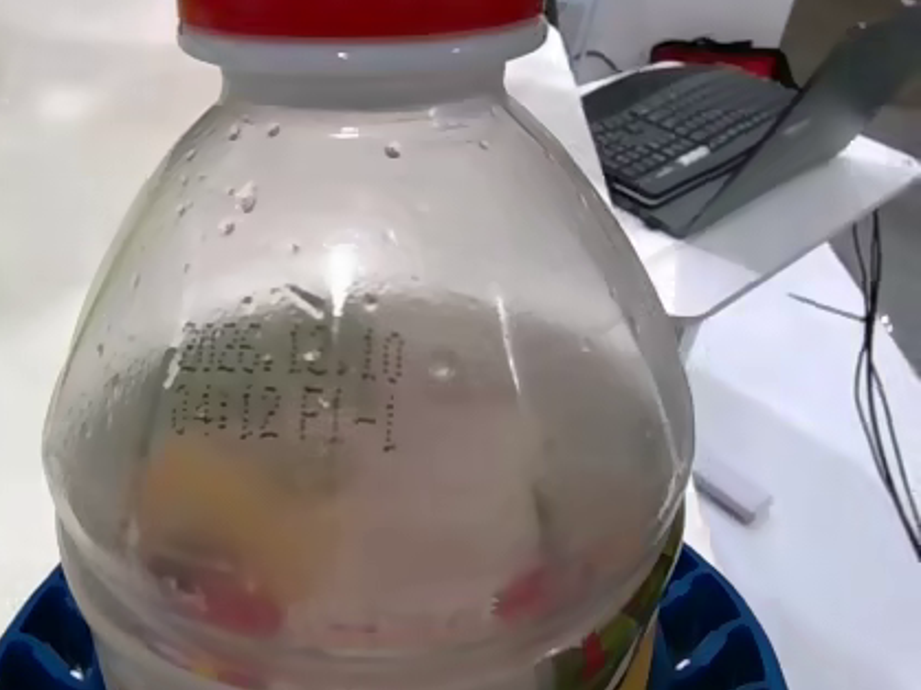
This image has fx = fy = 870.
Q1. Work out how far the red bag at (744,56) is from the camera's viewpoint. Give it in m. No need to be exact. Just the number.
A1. 2.55

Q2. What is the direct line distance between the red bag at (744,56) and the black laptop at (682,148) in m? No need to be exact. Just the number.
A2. 1.85

